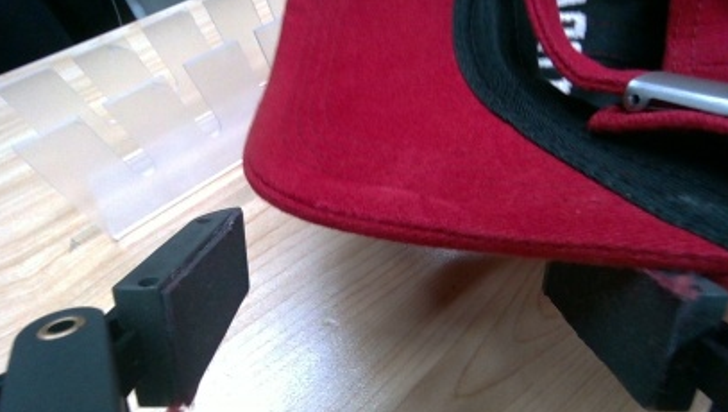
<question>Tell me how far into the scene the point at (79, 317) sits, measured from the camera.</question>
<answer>6.1 centimetres</answer>
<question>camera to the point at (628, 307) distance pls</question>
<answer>7.4 centimetres</answer>
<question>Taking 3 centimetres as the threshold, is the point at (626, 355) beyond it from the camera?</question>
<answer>yep</answer>
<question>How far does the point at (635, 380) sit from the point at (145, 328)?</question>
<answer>9.0 centimetres</answer>
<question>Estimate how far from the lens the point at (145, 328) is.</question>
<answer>6.5 centimetres</answer>
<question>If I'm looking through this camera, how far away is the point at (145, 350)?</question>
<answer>6.6 centimetres</answer>
